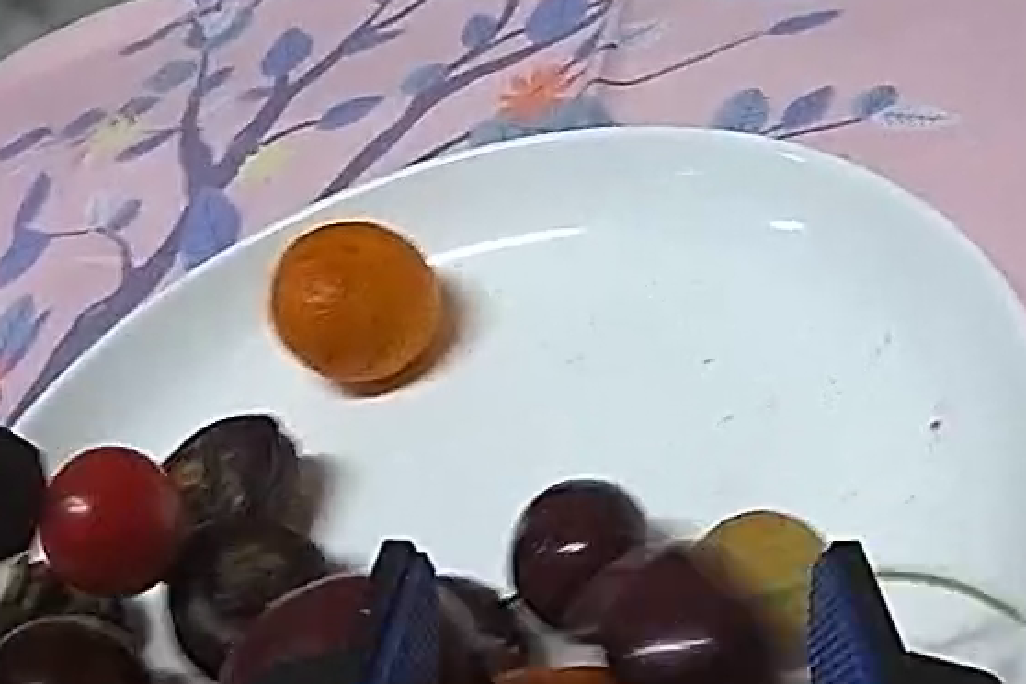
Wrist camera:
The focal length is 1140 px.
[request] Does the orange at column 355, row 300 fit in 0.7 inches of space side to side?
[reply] no
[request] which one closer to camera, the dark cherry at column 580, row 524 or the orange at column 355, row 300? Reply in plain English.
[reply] That's the dark cherry.
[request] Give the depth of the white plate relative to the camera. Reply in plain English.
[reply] That's 10.3 inches.
